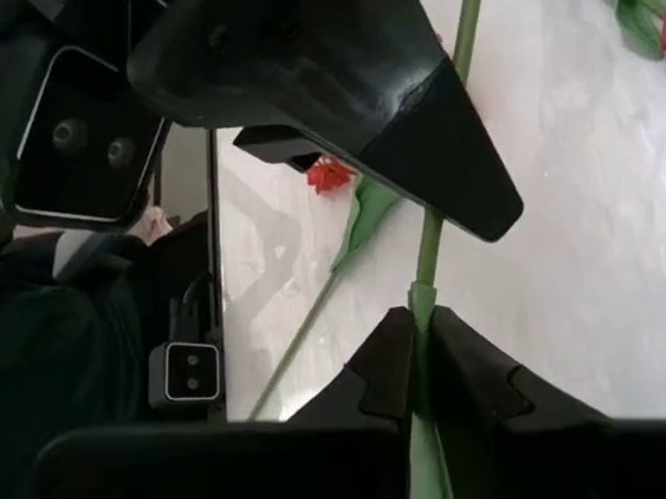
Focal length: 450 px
Give me the range from the camera to point (490, 117). (Unit: cm) Digits only. 26.8
please estimate depth for point (415, 318)
(Unit: cm) Digits only. 9.6
In this image, which is closer: point (382, 327) or point (577, 252)? point (382, 327)
Which one's further back, point (469, 115) or point (81, 354)? point (81, 354)
Between point (490, 117) and point (469, 115), how far is it, in cm? Digits only. 19.2
Along the viewing direction, how far away is point (641, 71), in cm? Digits only. 21.3
Point (641, 71) from point (81, 354), distance, in cm? Digits only. 64.3
